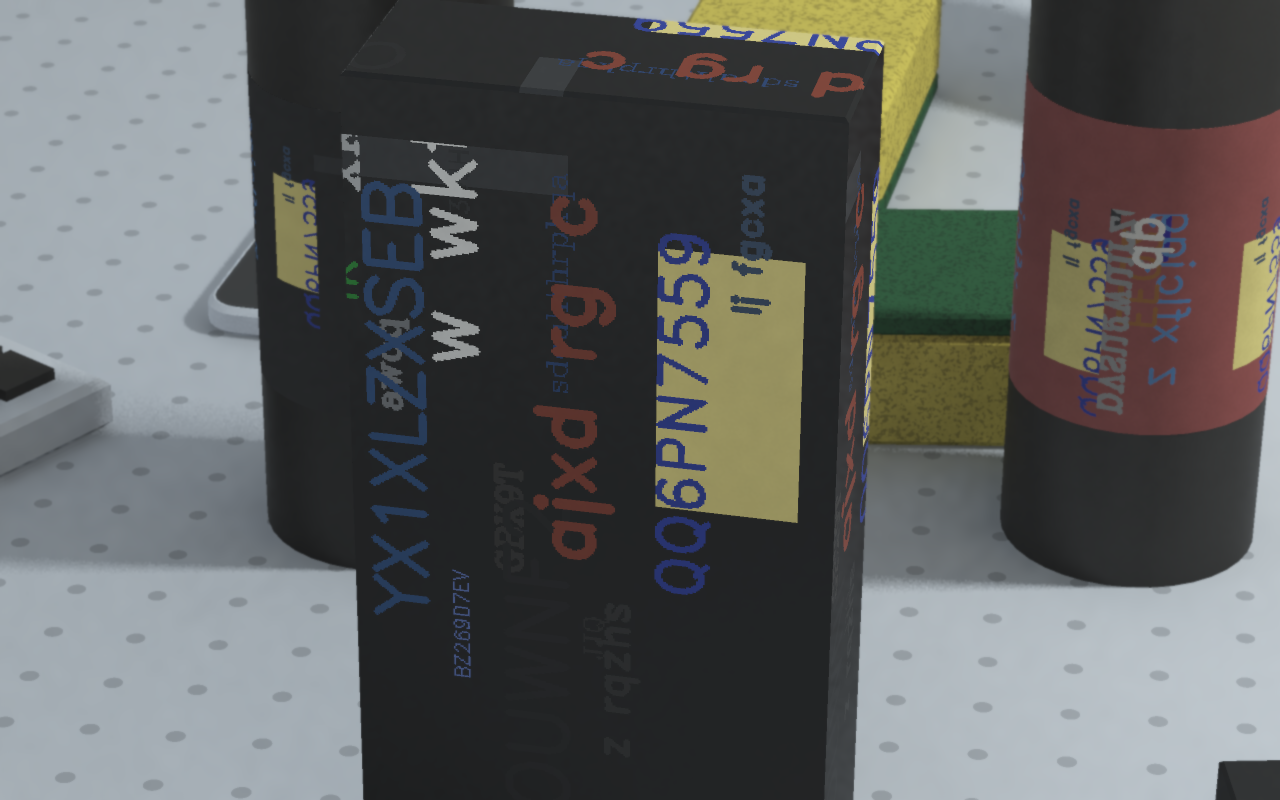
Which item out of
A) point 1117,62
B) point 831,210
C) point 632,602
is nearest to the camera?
point 831,210

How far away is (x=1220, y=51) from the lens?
2.581 ft

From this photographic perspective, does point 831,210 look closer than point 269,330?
Yes

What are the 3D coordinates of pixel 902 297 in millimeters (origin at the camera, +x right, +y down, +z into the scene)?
(64, -25, 898)

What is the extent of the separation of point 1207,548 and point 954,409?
0.271 ft

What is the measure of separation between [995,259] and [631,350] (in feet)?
0.925

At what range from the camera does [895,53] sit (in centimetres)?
104.3

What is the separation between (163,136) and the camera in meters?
1.074

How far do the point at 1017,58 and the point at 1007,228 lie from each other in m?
0.209

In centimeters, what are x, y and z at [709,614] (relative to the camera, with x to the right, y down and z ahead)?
(1.3, 3.9, 67.3)

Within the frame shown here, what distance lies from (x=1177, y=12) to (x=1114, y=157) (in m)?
0.036

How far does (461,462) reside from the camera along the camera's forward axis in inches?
26.38

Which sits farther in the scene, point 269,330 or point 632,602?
point 269,330

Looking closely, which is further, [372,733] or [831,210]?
[372,733]

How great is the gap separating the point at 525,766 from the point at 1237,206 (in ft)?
0.719

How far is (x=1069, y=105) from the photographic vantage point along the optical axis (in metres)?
0.803

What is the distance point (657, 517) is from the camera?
2.185 ft

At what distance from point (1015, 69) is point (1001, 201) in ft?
0.323

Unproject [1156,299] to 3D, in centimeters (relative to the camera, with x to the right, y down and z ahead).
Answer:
(11.4, -2.2, 81.3)

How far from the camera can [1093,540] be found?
33.23 inches

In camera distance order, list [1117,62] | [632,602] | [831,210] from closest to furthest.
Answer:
[831,210] → [632,602] → [1117,62]

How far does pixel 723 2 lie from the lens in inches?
42.40

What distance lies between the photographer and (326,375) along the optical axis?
831mm
